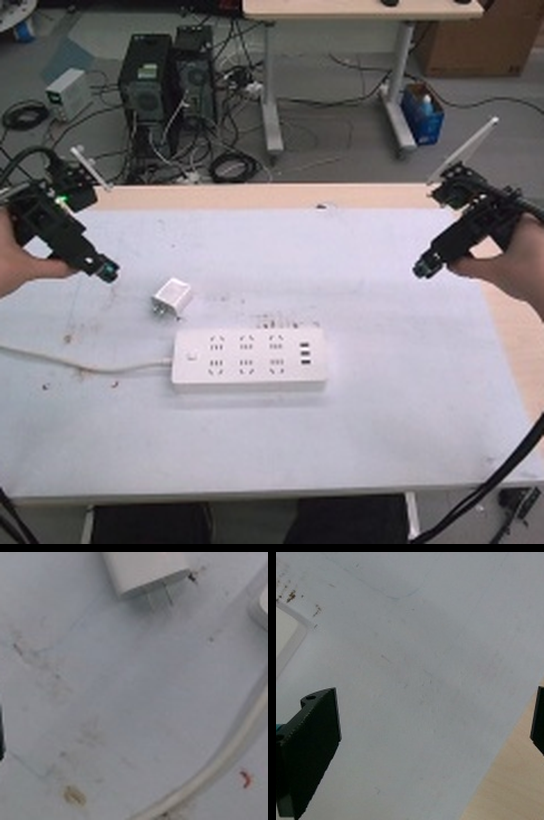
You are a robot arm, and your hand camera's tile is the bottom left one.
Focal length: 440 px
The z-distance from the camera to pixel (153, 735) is 286 millimetres.
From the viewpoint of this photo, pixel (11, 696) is 293 millimetres away.
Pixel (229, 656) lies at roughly 283 millimetres from the camera.
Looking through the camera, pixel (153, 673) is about 286 millimetres away.
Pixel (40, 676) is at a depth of 292 millimetres.
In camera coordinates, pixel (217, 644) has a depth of 284 millimetres.
